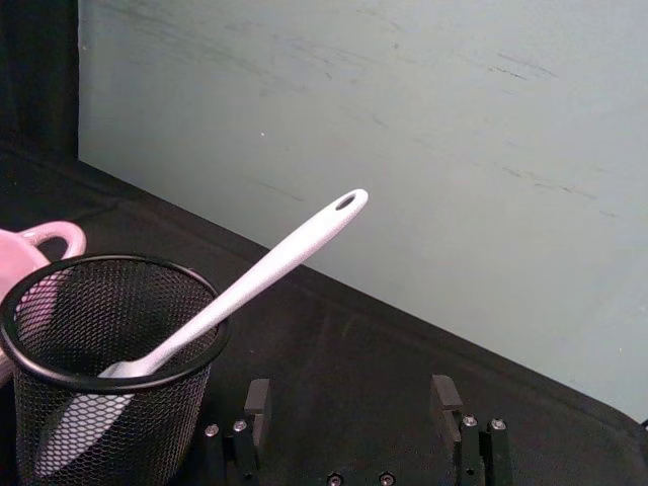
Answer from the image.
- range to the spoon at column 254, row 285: 18.6 cm
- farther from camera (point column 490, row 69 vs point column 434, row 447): Point column 490, row 69
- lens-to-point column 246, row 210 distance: 79.9 cm
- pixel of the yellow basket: Not in frame
